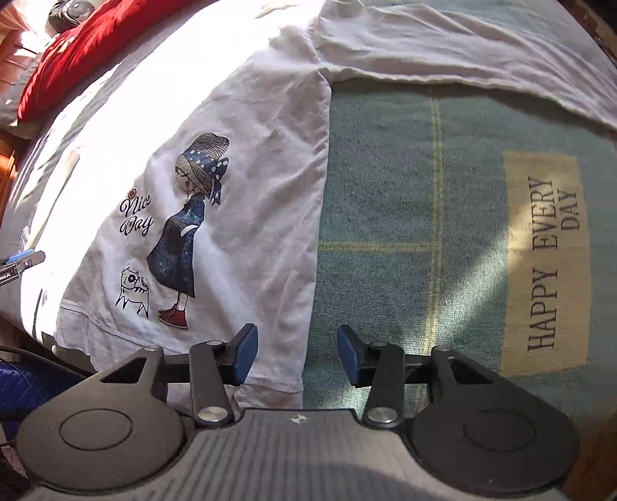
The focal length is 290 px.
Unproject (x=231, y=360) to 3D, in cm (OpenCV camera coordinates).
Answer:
(-2.4, 3.4, 9.6)

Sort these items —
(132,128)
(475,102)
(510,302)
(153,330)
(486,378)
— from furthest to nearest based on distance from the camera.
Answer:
(132,128) > (153,330) > (475,102) > (510,302) > (486,378)

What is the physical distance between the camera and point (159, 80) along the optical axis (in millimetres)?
354

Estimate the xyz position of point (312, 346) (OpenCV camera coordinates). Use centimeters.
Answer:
(0.9, 5.8, 19.8)

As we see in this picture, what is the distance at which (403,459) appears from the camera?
0.042 meters

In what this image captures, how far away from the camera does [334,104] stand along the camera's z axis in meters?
0.218

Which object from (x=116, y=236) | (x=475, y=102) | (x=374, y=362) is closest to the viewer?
(x=374, y=362)

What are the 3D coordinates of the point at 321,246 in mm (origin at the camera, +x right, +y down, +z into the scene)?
(16, -13, 206)

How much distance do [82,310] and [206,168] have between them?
0.856 ft

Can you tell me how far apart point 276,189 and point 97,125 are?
416 mm

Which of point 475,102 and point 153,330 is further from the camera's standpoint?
point 153,330

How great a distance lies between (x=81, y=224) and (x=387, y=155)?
1.464ft

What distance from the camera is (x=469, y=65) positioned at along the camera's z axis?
0.179 m

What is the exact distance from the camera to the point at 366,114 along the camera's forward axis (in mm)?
210

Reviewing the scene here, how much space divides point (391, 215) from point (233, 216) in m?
0.127

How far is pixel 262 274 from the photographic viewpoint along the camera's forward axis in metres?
0.218

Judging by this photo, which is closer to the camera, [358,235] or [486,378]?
[486,378]

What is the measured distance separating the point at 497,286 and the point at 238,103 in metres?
0.284

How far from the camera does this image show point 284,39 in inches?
10.19

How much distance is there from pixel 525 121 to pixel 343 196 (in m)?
0.176

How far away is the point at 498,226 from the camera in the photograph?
0.537 ft

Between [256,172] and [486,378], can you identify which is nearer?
[486,378]

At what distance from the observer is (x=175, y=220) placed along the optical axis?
0.258m
